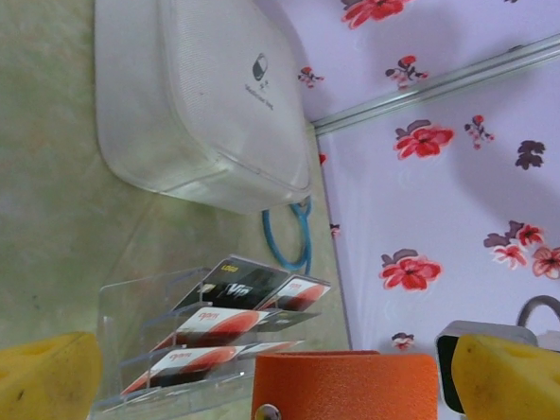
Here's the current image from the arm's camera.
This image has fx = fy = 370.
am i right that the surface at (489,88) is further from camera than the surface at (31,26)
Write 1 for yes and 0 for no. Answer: 1
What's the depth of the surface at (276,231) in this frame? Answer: ~0.563 m
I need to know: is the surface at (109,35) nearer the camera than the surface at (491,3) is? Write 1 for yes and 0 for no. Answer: 1
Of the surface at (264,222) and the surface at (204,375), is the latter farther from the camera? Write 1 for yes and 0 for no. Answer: 0
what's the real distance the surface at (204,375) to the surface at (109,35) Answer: ~0.294 m
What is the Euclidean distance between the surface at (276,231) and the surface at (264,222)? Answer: ~0.038 m
